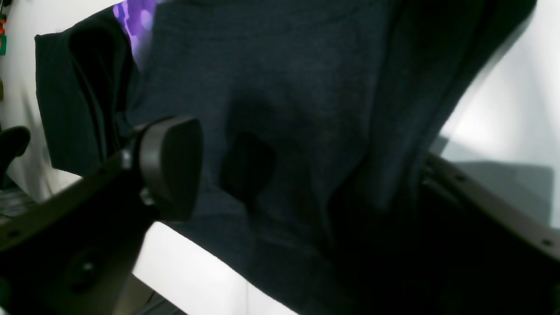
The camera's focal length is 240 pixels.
Looking through the camera, the point at <558, 122> is about 86 millimeters away.
